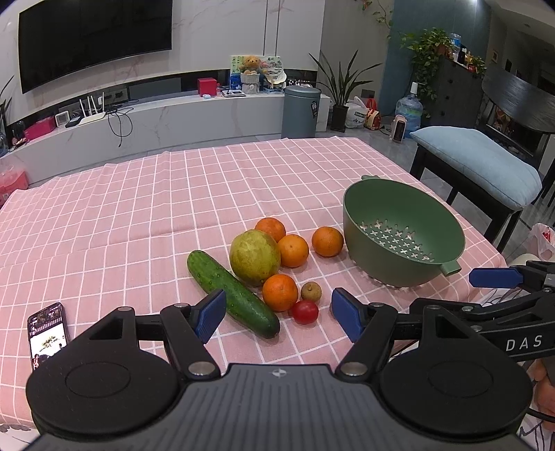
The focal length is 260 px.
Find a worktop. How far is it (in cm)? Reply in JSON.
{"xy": [138, 215], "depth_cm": 42.0}
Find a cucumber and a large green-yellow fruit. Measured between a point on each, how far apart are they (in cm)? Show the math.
Cucumber: at (232, 293), depth ≈ 27.4 cm
Large green-yellow fruit: at (255, 257), depth ≈ 29.5 cm
Offset across the image ≈ 4.4 cm
Depth offset = 29.5 − 27.4 = 2.1 cm
Total distance = √(offset across the image² + depth offset²) = √(4.4² + 2.1²) = 4.9 cm
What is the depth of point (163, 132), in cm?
154.1
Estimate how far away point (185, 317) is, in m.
0.09
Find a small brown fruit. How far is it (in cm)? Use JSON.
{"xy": [311, 290], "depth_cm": 30.0}
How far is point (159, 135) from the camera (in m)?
1.54
